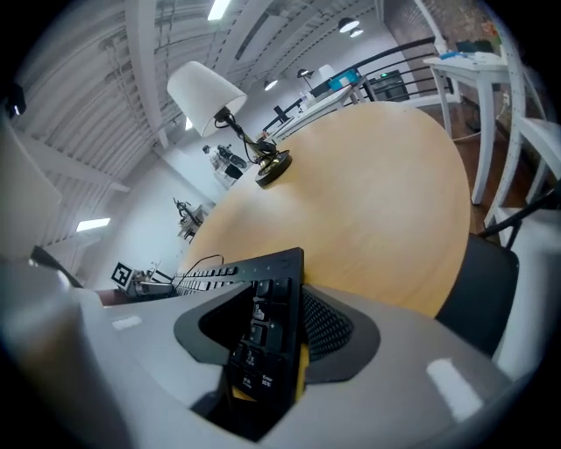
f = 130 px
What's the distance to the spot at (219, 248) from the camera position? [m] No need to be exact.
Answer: It's 0.31 m away.
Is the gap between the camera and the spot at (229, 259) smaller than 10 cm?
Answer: no
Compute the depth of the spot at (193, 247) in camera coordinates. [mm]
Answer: Looks like 552 mm.
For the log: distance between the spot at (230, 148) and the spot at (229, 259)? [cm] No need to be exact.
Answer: Roughly 510 cm in a straight line.
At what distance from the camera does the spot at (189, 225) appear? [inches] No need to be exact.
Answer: Approximately 118 in.
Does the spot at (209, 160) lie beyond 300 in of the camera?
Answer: no
